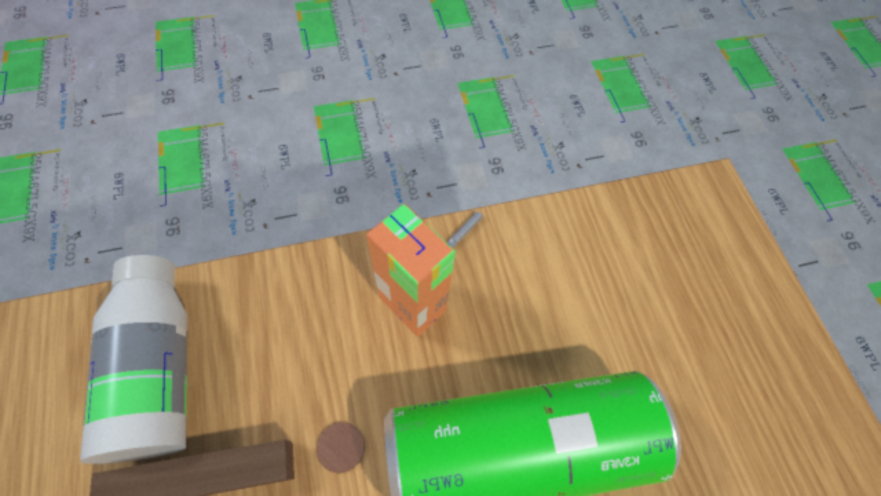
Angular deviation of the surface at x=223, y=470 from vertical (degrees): 90
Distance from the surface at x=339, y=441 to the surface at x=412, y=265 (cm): 11.5
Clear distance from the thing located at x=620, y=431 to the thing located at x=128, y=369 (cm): 9.9
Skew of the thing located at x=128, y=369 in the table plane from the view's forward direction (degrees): 16
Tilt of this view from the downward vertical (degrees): 25
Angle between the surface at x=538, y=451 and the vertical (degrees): 80
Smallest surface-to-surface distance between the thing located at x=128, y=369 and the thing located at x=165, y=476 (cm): 0.4
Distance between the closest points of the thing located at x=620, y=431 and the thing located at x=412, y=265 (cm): 4.1
